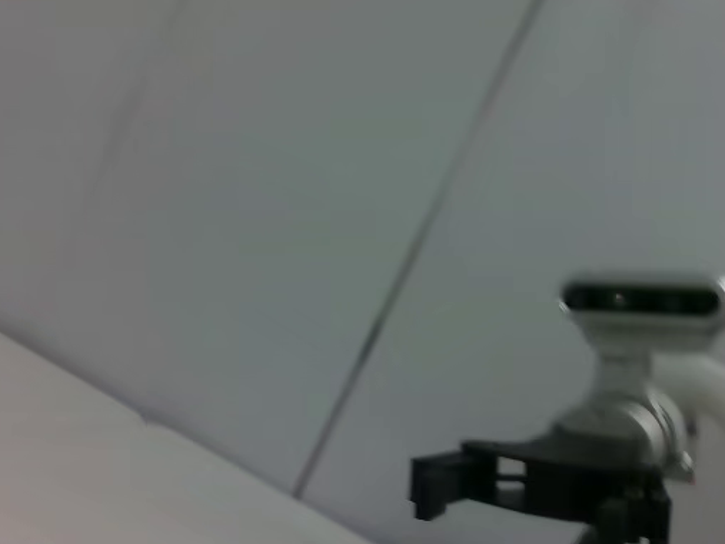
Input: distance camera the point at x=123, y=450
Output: 80 cm
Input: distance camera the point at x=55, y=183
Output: 101 cm
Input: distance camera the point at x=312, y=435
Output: 89 cm
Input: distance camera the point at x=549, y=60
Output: 86 cm
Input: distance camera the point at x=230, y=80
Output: 96 cm
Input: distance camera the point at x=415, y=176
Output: 88 cm
